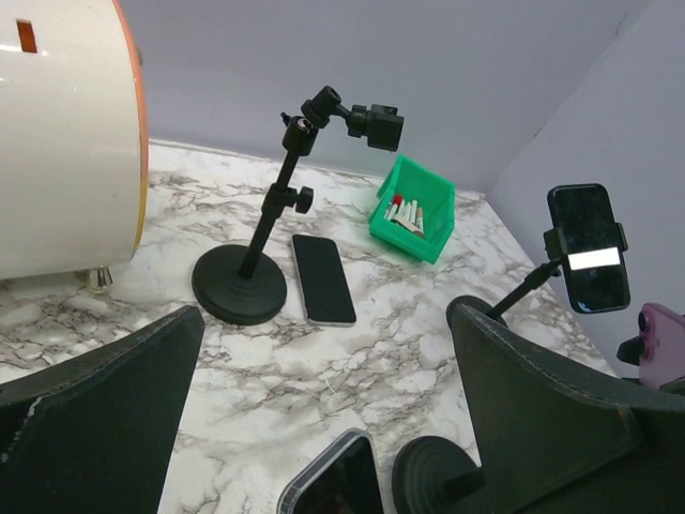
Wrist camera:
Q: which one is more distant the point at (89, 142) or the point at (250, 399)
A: the point at (250, 399)
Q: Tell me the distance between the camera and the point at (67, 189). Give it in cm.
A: 28.1 cm
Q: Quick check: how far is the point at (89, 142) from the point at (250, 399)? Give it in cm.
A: 27.0 cm
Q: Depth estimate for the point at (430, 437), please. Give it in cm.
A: 46.5 cm
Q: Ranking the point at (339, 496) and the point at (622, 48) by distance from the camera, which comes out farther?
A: the point at (622, 48)
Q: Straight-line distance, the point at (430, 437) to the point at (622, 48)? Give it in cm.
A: 78.8 cm
